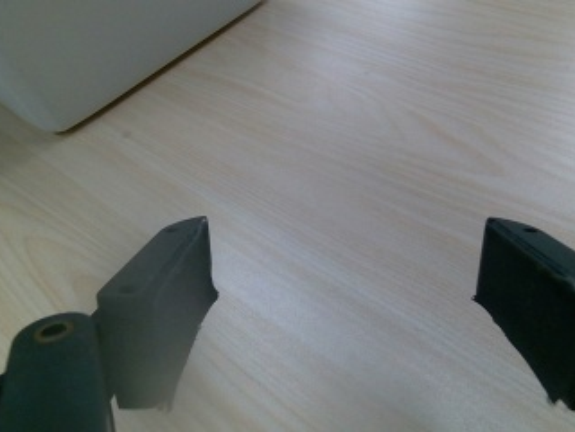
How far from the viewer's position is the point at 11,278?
0.203 meters

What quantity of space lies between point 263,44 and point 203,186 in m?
0.145

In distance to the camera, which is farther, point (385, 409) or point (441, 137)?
point (441, 137)

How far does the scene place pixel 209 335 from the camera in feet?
0.567

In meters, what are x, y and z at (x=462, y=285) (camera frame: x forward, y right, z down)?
(0.170, 0.079, 0.031)

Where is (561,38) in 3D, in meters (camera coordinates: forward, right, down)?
(0.266, 0.196, -0.127)

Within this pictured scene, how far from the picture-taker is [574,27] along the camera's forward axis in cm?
27.2

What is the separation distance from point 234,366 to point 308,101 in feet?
0.561

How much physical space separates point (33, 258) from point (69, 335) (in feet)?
0.573

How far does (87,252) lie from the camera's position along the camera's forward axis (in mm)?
207

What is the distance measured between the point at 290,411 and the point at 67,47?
0.772 ft

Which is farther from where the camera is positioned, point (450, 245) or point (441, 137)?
point (441, 137)

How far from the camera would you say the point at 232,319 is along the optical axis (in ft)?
0.578

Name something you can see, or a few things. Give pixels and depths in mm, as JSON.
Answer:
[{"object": "box", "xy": [65, 54], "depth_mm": 239}]

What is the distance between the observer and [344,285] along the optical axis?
0.586 feet

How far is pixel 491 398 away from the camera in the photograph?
0.143 metres

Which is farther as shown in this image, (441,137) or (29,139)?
(29,139)

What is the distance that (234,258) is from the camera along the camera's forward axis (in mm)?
194
